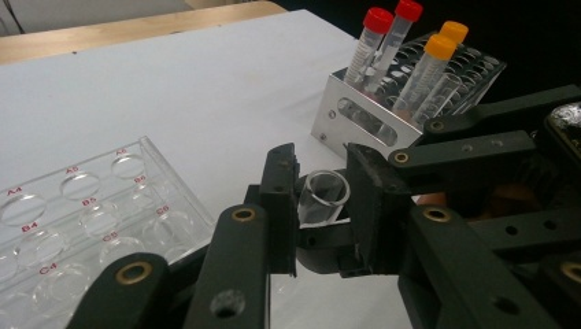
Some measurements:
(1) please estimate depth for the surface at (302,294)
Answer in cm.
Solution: That's 20 centimetres.
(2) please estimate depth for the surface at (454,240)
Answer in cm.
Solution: That's 6 centimetres.
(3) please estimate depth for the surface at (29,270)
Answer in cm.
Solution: That's 12 centimetres.
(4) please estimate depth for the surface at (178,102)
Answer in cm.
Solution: That's 32 centimetres.
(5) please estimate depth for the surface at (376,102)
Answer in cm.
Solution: That's 25 centimetres.
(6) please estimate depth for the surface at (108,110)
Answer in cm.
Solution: That's 29 centimetres.
